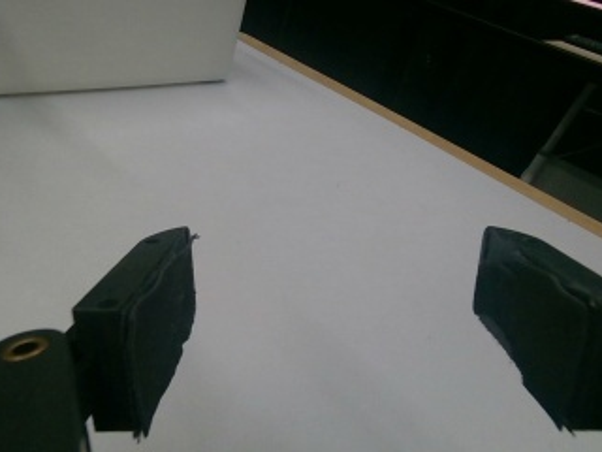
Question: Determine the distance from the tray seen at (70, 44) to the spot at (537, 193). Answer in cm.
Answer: 49.6 cm

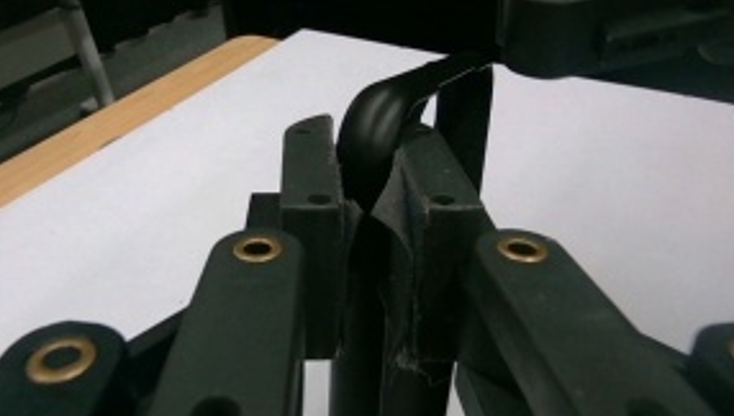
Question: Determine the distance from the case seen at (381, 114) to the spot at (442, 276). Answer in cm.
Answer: 3.5 cm

